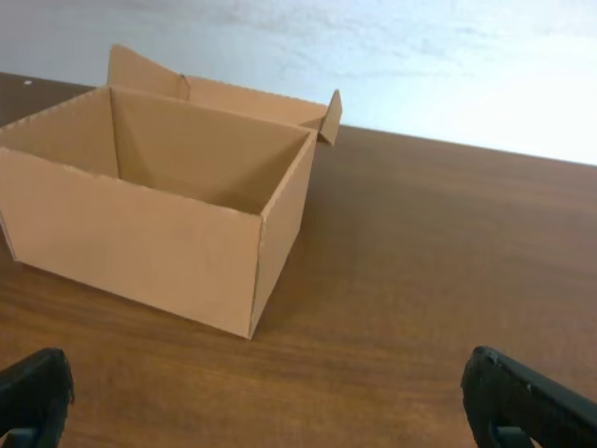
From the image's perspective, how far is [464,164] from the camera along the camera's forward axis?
53.6cm

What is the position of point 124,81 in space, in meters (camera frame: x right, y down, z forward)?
(-0.161, -0.132, 0.363)

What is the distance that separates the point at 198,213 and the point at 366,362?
0.490 feet

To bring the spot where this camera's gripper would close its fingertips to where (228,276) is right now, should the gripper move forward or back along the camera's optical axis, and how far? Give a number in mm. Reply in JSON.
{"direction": "forward", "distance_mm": 146}

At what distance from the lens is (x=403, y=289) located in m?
0.333

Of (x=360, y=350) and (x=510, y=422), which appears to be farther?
(x=360, y=350)

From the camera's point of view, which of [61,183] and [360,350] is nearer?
[61,183]

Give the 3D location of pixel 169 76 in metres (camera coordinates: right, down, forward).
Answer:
(-0.140, -0.160, 0.428)

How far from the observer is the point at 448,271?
0.358m

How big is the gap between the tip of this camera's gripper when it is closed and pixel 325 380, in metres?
0.176

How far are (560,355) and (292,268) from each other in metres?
0.204

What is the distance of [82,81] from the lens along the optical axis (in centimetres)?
59.6

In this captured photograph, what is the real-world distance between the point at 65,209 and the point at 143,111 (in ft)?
0.426

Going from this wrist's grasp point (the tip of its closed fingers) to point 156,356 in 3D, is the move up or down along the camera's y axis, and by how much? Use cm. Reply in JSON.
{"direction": "down", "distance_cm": 5.1}

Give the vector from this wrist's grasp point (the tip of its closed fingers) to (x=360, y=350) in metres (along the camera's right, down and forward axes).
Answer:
(0.049, 0.052, 0.184)

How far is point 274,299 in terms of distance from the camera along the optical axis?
30.4 cm

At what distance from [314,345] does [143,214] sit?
14.1 centimetres

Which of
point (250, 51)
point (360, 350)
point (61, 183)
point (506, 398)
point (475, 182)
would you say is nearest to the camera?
point (506, 398)

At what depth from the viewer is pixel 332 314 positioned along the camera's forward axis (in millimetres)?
301

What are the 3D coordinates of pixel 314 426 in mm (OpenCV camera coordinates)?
(9, 116, 232)

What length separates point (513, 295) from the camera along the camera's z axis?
1.128 ft

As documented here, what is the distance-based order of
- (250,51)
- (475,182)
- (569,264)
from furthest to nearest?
(250,51), (475,182), (569,264)

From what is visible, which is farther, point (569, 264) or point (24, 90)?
point (24, 90)

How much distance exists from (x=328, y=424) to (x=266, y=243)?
11.1cm

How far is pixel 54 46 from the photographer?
569mm

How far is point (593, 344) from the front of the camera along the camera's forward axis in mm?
313

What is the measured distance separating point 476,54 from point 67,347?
0.553 m
